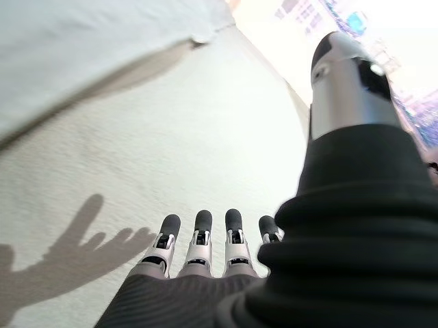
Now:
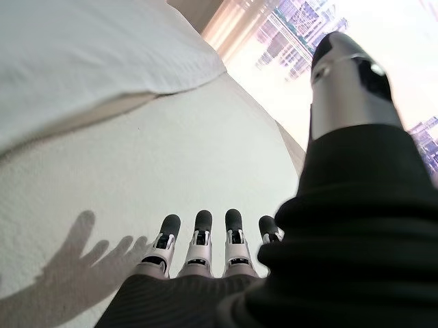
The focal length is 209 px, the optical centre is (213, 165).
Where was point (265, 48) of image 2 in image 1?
[279, 3]
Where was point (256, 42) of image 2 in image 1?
out of view
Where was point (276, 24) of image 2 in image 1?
out of view
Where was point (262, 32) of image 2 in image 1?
out of view
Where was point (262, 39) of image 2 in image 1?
out of view
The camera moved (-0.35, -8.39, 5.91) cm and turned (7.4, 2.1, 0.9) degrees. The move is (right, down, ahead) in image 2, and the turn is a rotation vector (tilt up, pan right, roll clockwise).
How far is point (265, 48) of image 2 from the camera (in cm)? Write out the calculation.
In image 1: (279, 3)
Lens distortion: small
Corrected for the turn = (279, 3) rotated by (-7.4, -2.1, -0.9) degrees = (263, 43)
Parallax in y = 43 − 48 = -5 px, too small to triangulate
Depth by eye ≈ 214.1 cm
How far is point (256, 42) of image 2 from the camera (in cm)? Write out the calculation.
In image 1: out of view, so can't triangulate
Depth by eye ≈ 211.7 cm
